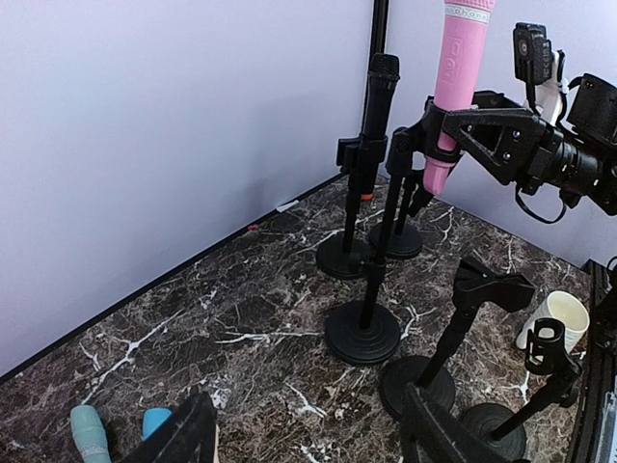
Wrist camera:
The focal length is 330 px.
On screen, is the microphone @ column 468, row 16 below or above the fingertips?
above
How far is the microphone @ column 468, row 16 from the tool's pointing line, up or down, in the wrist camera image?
up: 0.156 m
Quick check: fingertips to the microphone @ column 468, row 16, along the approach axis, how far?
about 0.172 m
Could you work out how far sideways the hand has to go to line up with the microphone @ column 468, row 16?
right: 0.119 m
